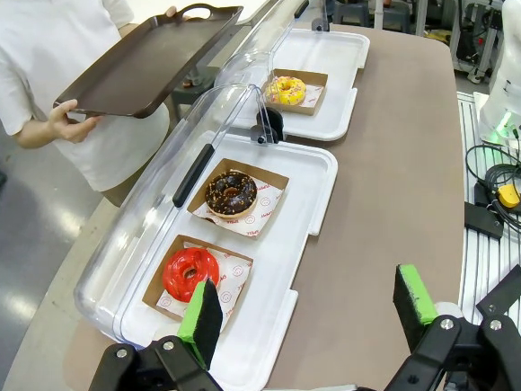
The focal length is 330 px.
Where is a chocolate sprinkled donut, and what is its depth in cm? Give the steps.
Position in the image: (233, 191)
Edges: (206, 194), (256, 194)
Span in pixels = 256 − 206 = 50 px
True span ≈ 8.9 cm
Distance = focal length × true span / span in pixels = 330 × 8.9 / 50 = 58.7 cm
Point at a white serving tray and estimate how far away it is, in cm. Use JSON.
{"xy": [252, 335], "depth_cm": 44.0}
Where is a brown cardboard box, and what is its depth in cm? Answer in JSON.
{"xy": [310, 77], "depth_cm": 76.5}
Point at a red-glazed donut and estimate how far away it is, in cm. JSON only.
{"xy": [190, 266], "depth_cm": 48.5}
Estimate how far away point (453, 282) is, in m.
0.46
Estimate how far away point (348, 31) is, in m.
0.95
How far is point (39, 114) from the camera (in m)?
0.55
